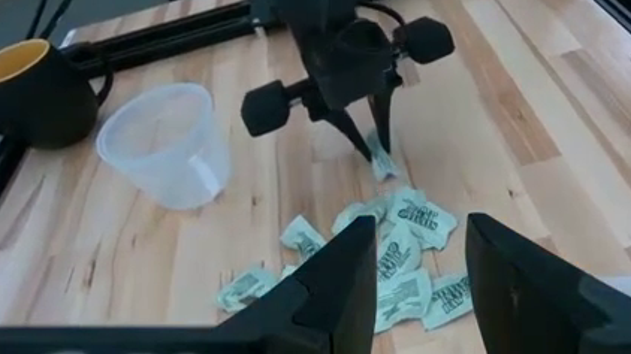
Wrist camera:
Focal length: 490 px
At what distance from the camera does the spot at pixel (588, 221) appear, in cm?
34.9
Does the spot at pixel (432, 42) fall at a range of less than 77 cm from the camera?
Yes
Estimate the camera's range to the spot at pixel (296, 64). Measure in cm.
61.6
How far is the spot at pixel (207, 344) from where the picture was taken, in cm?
3.7
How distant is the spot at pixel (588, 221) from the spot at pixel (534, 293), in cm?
33.4
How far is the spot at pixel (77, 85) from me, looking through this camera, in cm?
60.3
